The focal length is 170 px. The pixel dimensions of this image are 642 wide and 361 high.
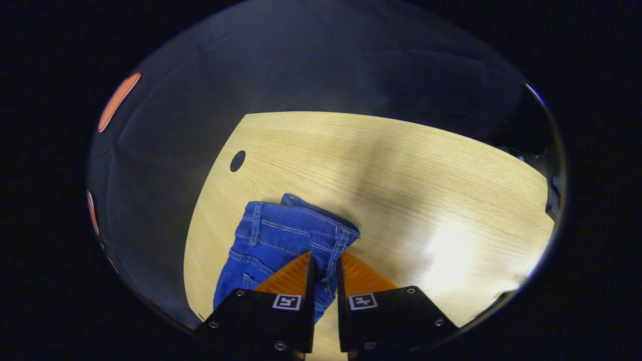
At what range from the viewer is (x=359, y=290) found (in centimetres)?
7.4

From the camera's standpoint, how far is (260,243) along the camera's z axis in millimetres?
171

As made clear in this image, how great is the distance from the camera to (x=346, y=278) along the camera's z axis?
0.293ft

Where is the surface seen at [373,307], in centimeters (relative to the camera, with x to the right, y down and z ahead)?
(2.5, 5.6, 5.4)

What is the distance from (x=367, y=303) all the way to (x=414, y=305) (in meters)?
0.023

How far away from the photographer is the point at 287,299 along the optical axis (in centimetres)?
6.4

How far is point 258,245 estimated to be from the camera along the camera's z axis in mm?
170

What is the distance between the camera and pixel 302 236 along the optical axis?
154mm

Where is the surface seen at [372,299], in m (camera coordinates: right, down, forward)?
(0.026, 0.055, 0.060)

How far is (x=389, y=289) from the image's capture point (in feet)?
0.230

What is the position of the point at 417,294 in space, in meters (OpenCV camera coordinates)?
(0.049, 0.055, 0.056)

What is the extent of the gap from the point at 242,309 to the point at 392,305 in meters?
0.068

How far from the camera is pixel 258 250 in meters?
0.167

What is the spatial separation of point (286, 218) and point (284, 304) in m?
0.112

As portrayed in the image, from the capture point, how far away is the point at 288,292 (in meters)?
0.075
